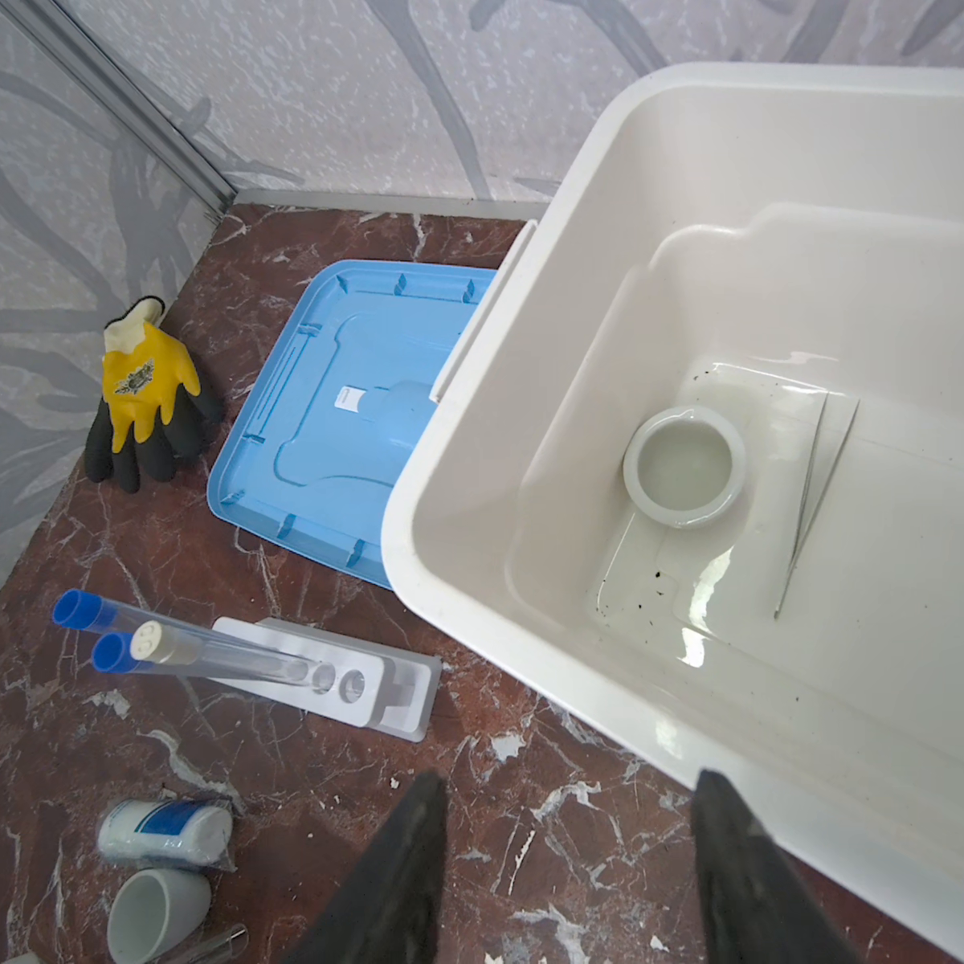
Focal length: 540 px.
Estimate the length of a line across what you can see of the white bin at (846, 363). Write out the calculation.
Real span ≈ 24.7 cm
Edges: (846, 67), (846, 888)
Span in the image = 888 − 67 = 821 px
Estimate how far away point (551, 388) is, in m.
0.24
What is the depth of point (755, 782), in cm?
13.5
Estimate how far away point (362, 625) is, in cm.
38.8
